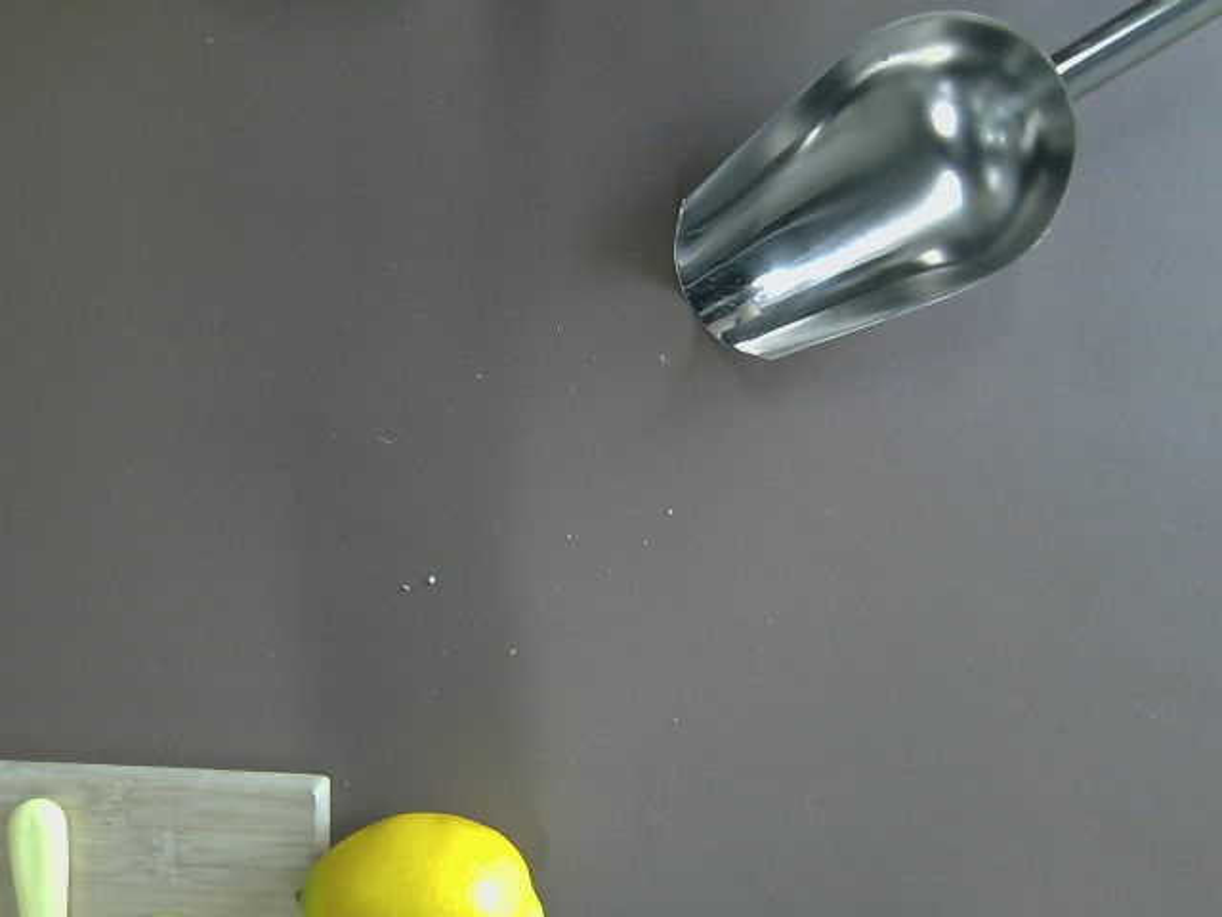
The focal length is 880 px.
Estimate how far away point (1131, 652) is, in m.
0.364
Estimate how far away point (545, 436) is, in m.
0.361
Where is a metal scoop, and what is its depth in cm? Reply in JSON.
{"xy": [881, 182], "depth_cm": 32.5}
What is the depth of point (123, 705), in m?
0.370
